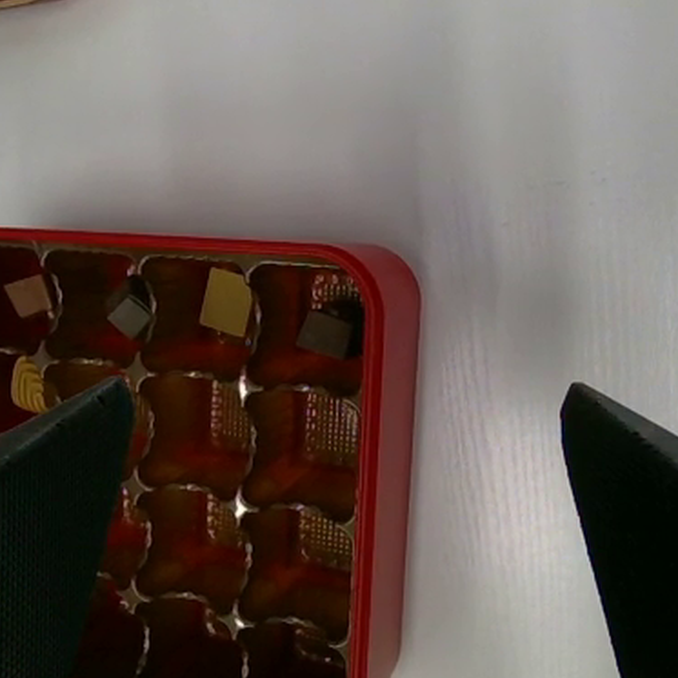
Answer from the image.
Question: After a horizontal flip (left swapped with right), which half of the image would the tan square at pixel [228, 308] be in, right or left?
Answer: right

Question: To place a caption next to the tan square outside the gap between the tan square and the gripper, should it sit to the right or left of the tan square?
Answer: left

